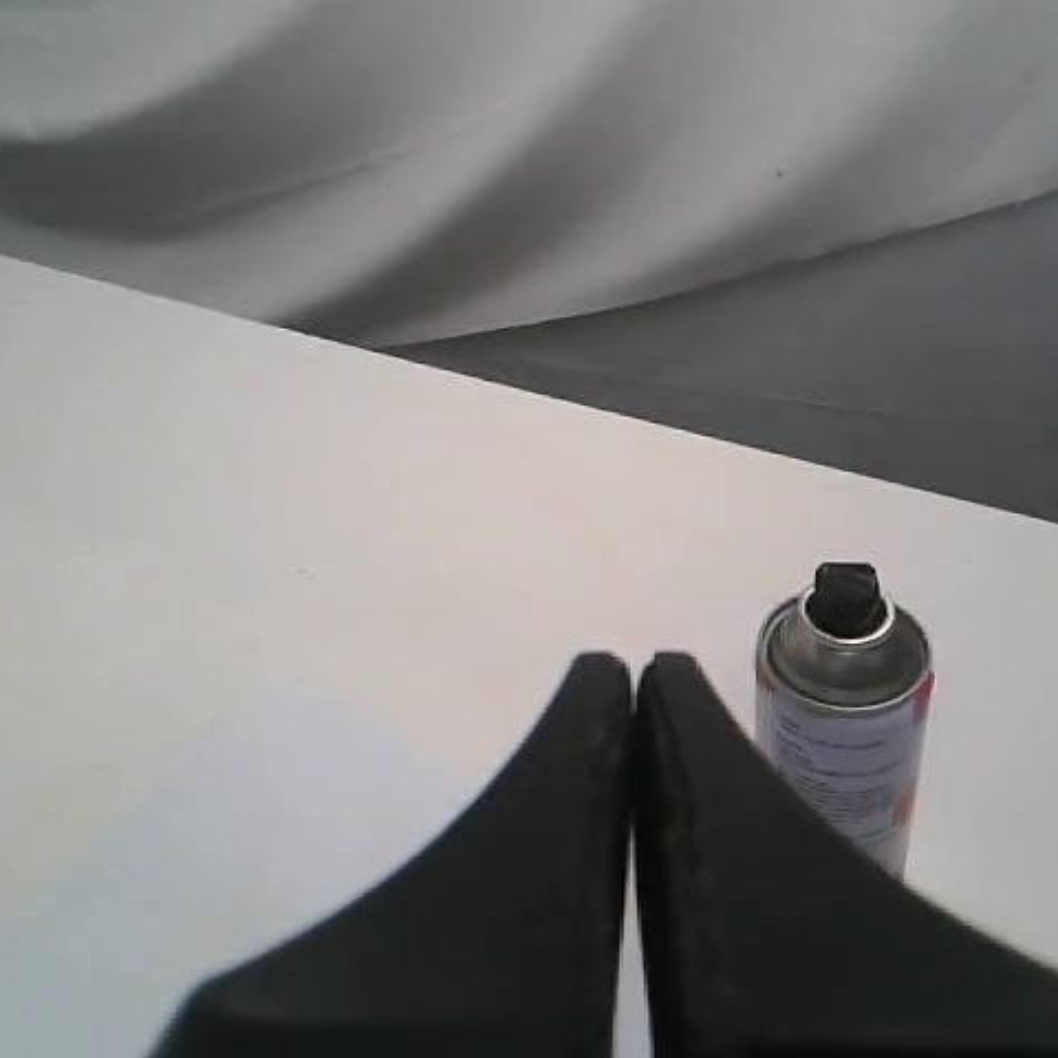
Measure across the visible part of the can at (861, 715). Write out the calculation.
Physical size ~ 5.7 cm
Endpoints: (757, 698), (924, 726)
Size in pixels = sqrt((924 - 757)**2 + (726 - 698)**2) = 169 px
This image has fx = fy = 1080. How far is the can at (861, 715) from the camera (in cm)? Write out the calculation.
Depth = focal length * physical size / size in pixels = 1080 * 5.7 / 169 = 36.4 cm
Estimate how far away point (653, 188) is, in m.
0.99
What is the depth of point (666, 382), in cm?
113.5
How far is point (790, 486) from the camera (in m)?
0.71
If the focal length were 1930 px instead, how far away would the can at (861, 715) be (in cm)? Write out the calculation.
Depth = focal length * physical size / size in pixels = 1930 * 5.7 / 169 = 65.1 cm
